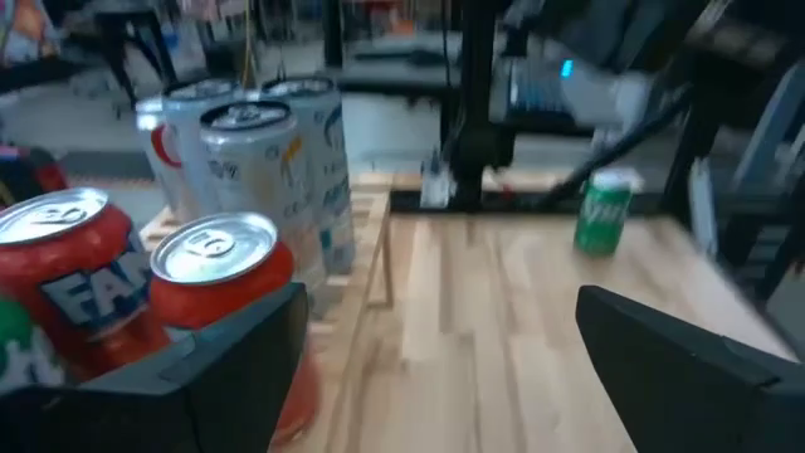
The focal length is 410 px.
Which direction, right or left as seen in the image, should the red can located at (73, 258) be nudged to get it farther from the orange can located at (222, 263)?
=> left
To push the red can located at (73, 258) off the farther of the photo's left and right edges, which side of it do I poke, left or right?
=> left
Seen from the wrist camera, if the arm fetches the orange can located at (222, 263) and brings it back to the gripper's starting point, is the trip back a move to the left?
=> no
